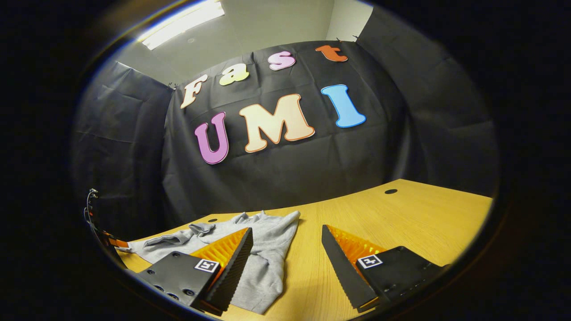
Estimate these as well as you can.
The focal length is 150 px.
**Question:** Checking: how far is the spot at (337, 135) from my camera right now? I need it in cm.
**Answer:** roughly 65.3 cm

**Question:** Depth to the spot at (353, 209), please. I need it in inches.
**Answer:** roughly 17.0 in

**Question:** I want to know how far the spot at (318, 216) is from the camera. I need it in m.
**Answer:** roughly 0.468 m

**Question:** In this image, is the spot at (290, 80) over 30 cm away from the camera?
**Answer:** yes

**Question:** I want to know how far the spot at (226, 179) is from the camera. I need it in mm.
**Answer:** roughly 786 mm

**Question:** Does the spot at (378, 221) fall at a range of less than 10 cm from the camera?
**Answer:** no

